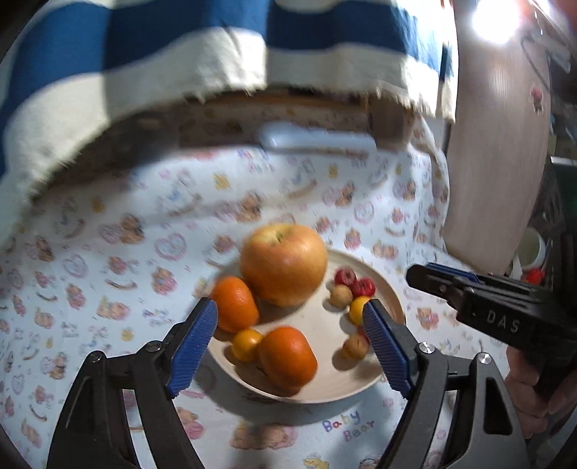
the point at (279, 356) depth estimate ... 0.13m
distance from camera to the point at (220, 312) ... 0.17m
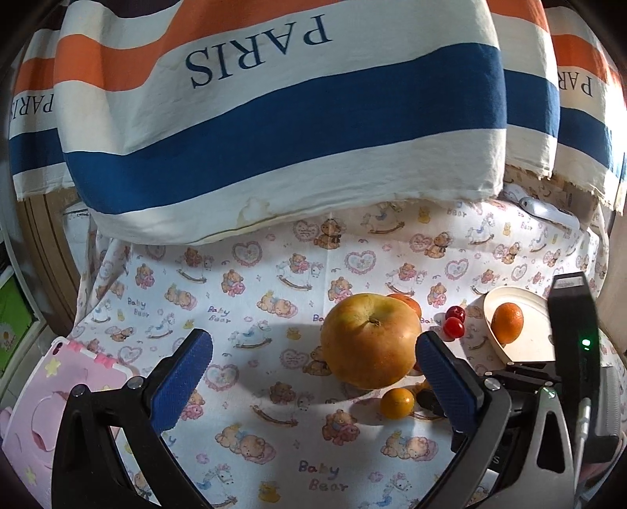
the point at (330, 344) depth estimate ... 0.17m
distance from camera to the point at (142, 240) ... 0.17m
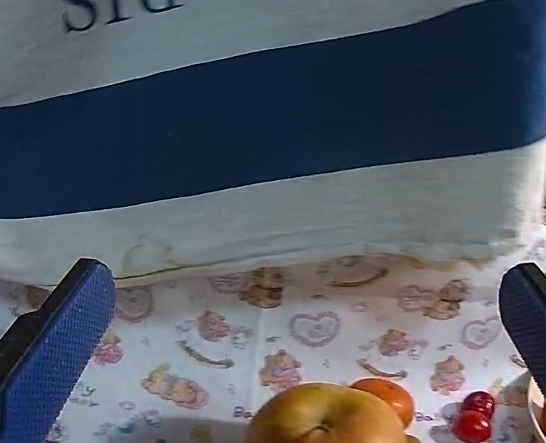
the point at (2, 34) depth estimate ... 0.19m
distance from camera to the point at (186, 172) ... 0.22m
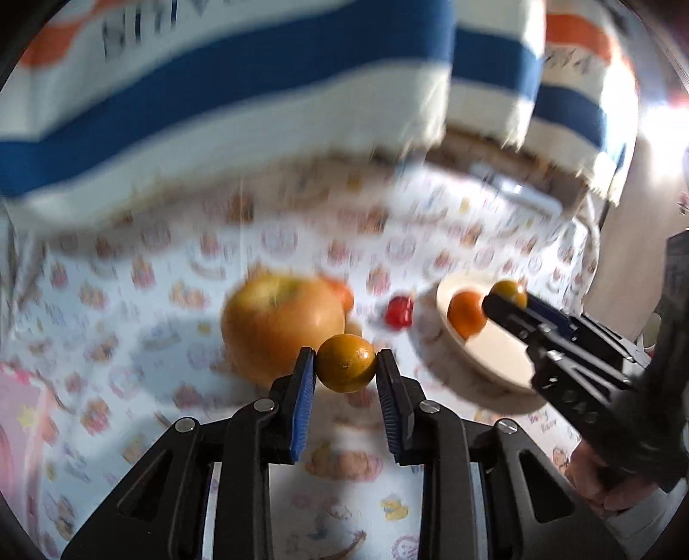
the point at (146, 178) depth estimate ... 0.13m
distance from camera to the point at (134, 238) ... 0.20m
